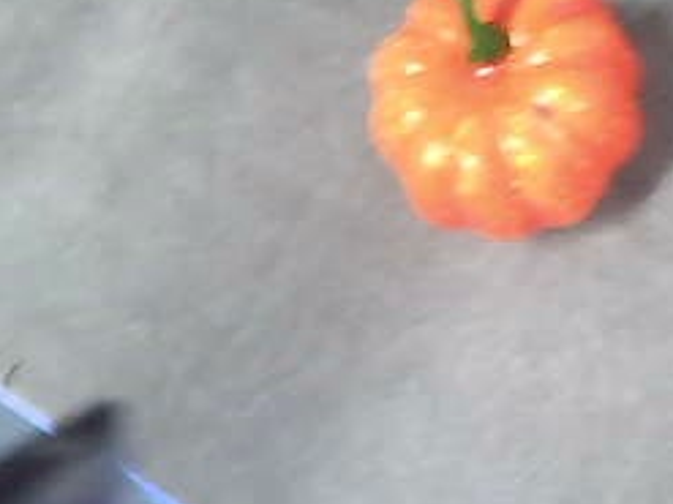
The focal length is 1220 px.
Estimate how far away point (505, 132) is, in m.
0.34
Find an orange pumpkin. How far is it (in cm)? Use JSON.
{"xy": [505, 118], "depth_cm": 34.3}
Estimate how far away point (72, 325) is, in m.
0.43
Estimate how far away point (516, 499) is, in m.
0.36
